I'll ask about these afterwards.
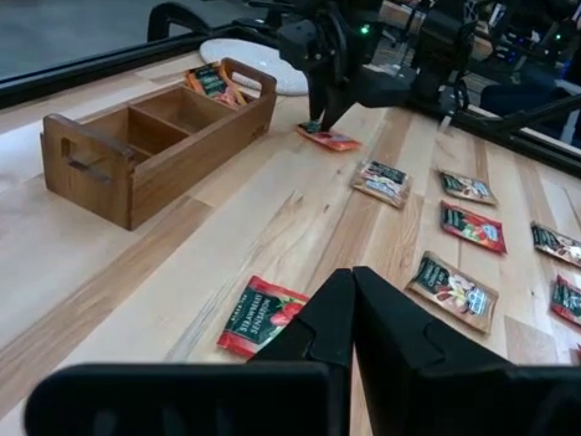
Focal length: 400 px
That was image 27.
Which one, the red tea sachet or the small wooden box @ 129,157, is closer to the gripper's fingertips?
The small wooden box.
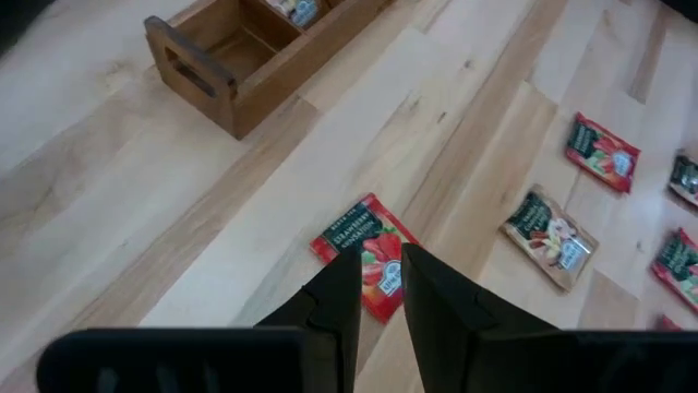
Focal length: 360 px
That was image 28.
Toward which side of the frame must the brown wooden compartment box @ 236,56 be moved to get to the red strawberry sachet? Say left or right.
Right.
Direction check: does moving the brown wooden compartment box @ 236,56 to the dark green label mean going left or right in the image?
Right.
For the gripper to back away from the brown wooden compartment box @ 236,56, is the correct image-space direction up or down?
Down.
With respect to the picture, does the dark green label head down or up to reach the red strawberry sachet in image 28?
Up.
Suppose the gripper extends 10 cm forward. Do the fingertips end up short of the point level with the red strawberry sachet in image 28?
Yes.
